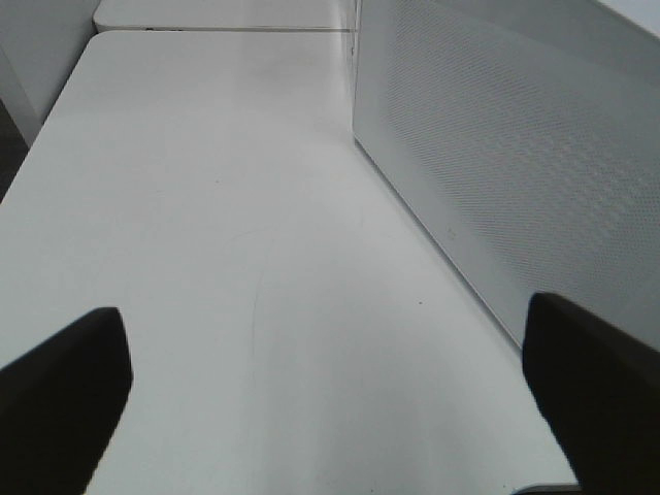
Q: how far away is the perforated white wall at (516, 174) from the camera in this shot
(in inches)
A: 12.7 in.
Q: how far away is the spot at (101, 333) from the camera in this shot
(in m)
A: 0.108 m.
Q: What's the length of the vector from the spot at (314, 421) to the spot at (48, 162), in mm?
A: 377 mm.
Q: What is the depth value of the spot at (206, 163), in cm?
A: 52.4 cm.
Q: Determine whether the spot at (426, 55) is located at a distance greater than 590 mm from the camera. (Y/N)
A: N.
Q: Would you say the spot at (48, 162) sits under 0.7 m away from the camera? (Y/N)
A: Y.
